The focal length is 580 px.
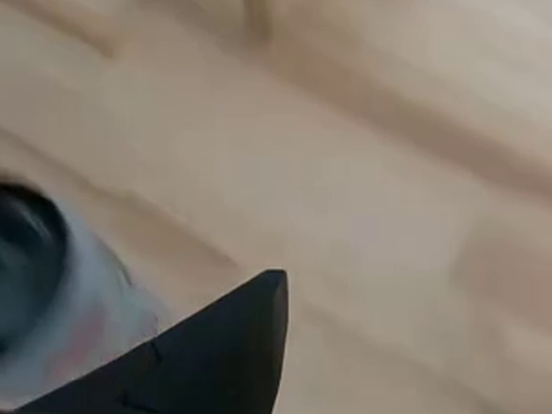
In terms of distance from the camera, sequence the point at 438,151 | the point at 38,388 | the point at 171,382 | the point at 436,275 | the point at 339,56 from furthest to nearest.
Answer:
the point at 339,56 > the point at 438,151 > the point at 436,275 > the point at 38,388 > the point at 171,382

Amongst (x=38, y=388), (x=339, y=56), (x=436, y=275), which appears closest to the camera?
(x=38, y=388)

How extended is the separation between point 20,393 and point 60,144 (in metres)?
0.224

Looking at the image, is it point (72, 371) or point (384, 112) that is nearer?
point (72, 371)

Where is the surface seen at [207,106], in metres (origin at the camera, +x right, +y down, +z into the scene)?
(-0.040, -0.062, 0.368)

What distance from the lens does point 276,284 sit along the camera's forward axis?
10.4cm

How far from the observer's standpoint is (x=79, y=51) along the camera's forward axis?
1.292 ft

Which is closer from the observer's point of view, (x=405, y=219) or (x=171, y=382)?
(x=171, y=382)

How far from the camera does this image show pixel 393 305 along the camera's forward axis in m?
0.306

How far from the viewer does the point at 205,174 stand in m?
0.348

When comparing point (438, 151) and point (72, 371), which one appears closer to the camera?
point (72, 371)

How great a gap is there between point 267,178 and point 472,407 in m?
0.168

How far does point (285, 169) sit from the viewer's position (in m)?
0.345

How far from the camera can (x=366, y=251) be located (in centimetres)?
32.0

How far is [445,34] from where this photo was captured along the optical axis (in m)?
0.377

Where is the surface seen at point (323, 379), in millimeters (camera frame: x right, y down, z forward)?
(25, 86, 294)

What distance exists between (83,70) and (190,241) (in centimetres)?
13.8

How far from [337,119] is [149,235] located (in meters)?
0.128

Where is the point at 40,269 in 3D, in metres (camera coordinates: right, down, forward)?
(-0.060, 0.016, 0.164)

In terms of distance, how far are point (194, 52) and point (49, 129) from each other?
9.8 centimetres

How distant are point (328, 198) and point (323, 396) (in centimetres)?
10.9

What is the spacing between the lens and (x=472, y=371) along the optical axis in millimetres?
288

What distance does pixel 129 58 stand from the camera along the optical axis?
388 millimetres
